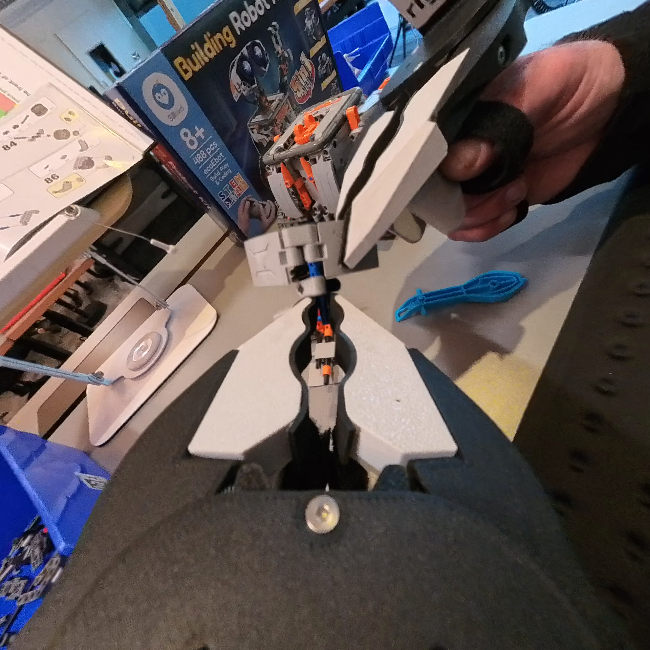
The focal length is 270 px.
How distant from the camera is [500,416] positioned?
172 mm

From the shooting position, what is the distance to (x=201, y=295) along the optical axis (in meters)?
0.430

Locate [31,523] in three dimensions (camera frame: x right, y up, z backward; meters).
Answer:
(-0.337, -0.228, -0.313)

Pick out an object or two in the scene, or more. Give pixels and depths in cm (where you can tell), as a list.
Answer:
- printed kit box (225, 116): 35.0 cm
- thin blue-and-orange pin-and-axle stub (325, 337)

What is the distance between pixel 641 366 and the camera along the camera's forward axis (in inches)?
5.49

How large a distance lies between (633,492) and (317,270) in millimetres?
169

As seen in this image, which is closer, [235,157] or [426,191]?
[426,191]

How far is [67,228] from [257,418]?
326 millimetres

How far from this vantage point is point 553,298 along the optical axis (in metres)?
0.195

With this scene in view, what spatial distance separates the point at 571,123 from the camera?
13.9 centimetres

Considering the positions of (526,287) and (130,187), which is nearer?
(526,287)

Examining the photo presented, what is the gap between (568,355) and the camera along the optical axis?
0.521 ft

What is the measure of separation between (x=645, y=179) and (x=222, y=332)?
0.408m

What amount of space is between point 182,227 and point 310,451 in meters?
1.526

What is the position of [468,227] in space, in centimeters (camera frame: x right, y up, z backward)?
(9.7, 6.6, -18.4)

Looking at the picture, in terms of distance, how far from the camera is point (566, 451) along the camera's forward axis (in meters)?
0.136

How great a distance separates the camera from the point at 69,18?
4.595 metres

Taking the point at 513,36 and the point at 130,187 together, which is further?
the point at 130,187
